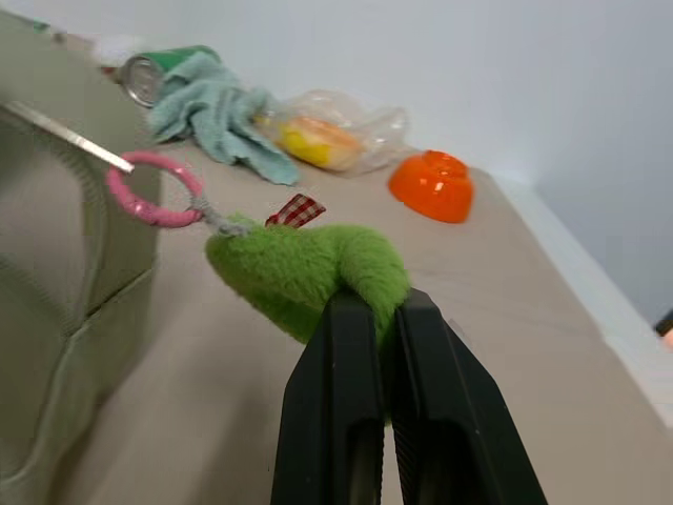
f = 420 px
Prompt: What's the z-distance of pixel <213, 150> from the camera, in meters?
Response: 0.406 m

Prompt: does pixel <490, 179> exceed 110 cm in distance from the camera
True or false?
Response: false

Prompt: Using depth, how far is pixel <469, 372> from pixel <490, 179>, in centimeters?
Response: 66.3 cm

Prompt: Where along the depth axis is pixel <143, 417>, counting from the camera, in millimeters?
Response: 181 mm

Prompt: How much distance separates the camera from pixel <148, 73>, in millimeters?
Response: 447 mm

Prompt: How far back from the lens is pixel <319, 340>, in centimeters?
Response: 7.2 cm

